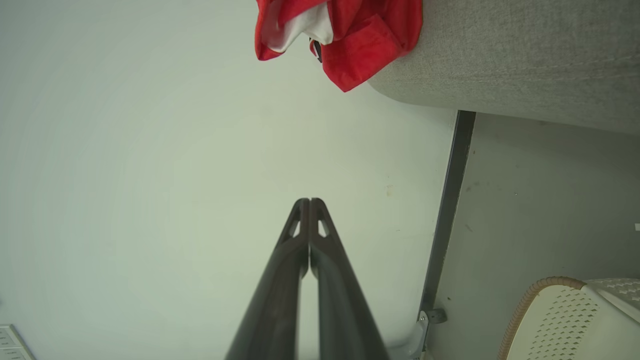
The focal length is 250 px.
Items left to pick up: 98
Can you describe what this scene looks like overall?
A dark two-fingered gripper points into a scene that appears turned on its side, with a large plain pale surface filling much of the view. Red and white fabric rests against a grey cloth-covered piece of furniture at the top. A dark strip runs along the edge of the pale surface, and a cream-coloured object with small holes sits in the lower right corner.
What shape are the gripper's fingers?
Long and tapered to a point
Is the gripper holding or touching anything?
No, its fingers are closed with nothing visible between them.
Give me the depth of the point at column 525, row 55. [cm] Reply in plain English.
The point at column 525, row 55 sits about 14.2 cm away.
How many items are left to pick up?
98 items
